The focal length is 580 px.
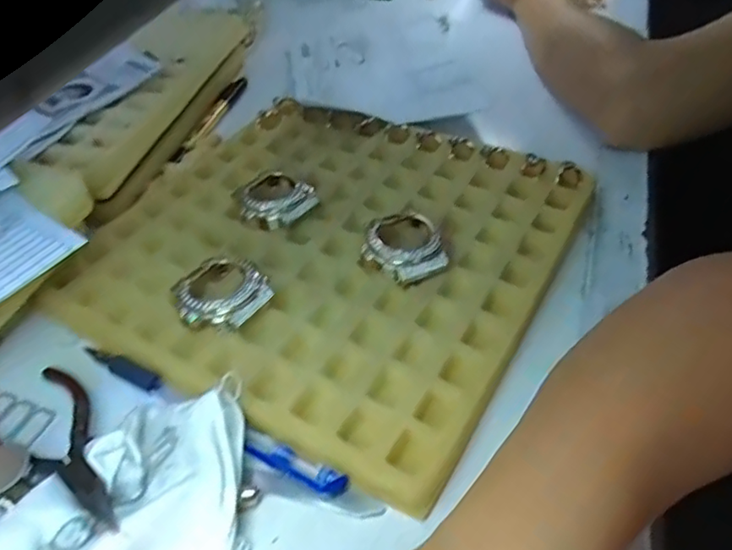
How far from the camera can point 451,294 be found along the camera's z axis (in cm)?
31.4

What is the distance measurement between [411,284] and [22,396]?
0.690 feet

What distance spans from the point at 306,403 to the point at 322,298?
68 millimetres

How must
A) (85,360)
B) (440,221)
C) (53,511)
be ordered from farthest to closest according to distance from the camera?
(440,221)
(85,360)
(53,511)

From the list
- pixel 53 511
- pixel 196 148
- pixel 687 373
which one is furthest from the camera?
pixel 196 148

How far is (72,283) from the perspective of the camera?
1.083 ft

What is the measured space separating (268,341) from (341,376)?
0.046 metres

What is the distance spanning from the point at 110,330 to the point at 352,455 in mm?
151

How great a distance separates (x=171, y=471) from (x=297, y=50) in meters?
0.449

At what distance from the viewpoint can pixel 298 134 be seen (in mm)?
445

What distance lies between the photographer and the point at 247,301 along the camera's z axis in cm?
30.2

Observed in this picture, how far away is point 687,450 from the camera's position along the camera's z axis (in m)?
0.234

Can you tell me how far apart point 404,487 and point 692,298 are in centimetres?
16.2

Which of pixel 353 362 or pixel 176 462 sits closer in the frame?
pixel 176 462

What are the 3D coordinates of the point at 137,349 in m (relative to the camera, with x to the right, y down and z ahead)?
(-0.118, 0.039, 0.302)

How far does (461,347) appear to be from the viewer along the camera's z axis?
0.943 ft

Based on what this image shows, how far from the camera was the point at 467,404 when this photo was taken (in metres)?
0.266

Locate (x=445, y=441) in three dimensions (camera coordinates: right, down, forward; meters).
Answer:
(0.034, 0.072, 0.254)

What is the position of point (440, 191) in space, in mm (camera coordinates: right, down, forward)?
(49, -54, 380)

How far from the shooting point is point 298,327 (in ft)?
1.002

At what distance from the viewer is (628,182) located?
0.387 metres

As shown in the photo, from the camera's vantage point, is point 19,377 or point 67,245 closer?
point 67,245

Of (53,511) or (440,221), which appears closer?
(53,511)
